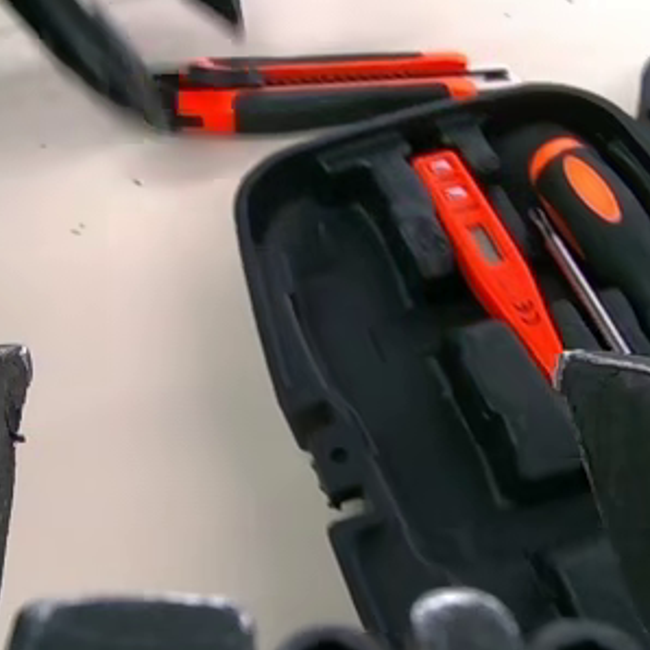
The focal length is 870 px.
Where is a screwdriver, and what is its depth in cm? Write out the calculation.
Position in the image: (585, 195)
Endpoints: (586, 262), (647, 215)
Size in pixels = sqrt((647 - 586)^2 + (262 - 215)^2) = 77 px
Physical size ≈ 2.4 cm
Depth = focal length * physical size / size in pixels = 870 * 2.4 / 77 = 27.1 cm
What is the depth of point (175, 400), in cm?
27.5
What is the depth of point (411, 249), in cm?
27.7
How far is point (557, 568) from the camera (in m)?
0.208
